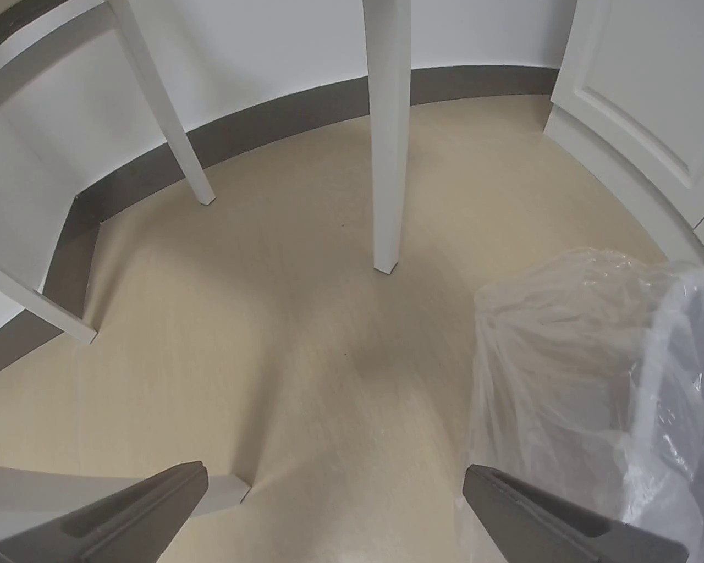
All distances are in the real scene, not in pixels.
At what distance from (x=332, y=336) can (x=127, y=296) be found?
1.206ft

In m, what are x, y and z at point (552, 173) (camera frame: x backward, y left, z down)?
(-0.510, -0.409, -0.234)

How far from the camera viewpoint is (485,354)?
12.37 inches

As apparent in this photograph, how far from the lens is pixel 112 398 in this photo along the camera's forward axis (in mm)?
303

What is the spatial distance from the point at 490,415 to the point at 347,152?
1.702 feet

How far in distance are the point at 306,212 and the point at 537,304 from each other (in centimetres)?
37.1

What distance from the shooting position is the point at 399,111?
0.212 metres

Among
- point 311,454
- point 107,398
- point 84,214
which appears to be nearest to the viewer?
point 311,454

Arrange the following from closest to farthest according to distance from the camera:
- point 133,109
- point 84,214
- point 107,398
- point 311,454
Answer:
point 311,454, point 107,398, point 133,109, point 84,214

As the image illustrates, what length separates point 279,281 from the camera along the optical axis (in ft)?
1.280

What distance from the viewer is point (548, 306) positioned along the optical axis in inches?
13.57

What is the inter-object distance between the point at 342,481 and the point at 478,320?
0.814 feet

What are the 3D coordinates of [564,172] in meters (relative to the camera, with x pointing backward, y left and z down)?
(-0.515, -0.446, -0.244)

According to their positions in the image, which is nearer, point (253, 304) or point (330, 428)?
point (330, 428)

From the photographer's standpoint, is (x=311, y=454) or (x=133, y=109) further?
(x=133, y=109)

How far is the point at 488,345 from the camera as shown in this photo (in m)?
0.321

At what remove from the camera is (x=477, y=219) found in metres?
0.437

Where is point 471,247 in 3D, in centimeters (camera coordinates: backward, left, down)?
(-40.6, -17.5, -5.3)

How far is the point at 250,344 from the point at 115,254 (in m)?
0.393

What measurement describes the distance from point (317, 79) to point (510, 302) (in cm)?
56.2

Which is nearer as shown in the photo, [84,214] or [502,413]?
[502,413]

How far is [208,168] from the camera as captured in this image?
57.9 cm

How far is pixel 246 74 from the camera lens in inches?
18.83
